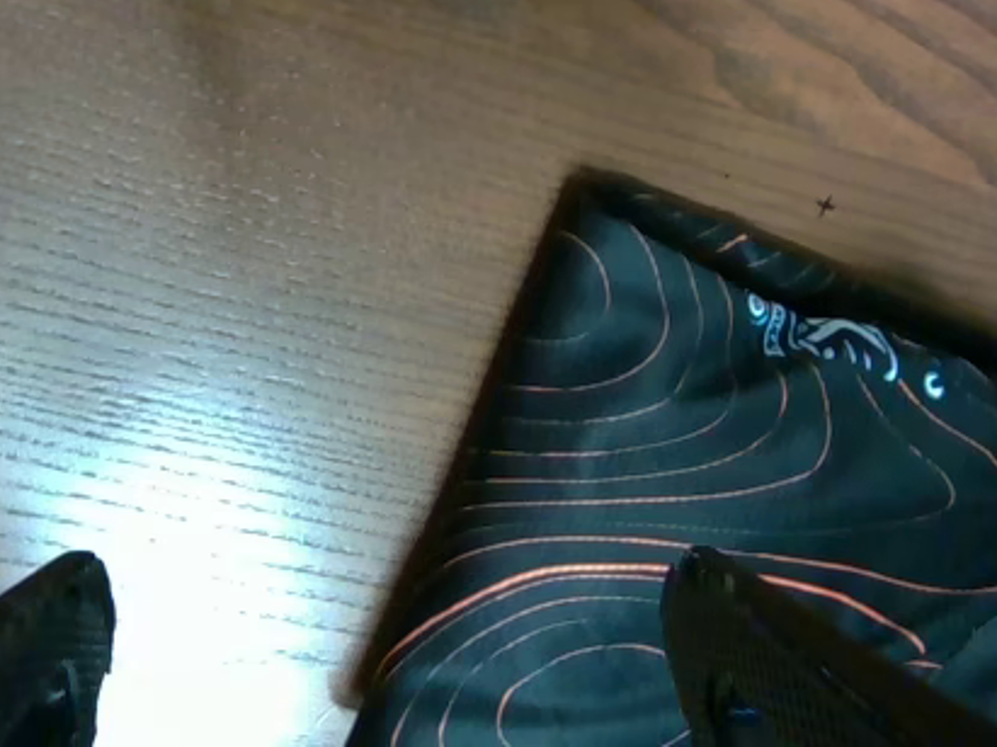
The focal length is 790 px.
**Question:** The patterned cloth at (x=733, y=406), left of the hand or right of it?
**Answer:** Right, no doubt.

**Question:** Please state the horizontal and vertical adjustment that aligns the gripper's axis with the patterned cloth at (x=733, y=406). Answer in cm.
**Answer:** Shift 10.0 cm right and 5.3 cm down.

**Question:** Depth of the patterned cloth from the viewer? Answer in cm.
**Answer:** Depth: 22.8 cm.

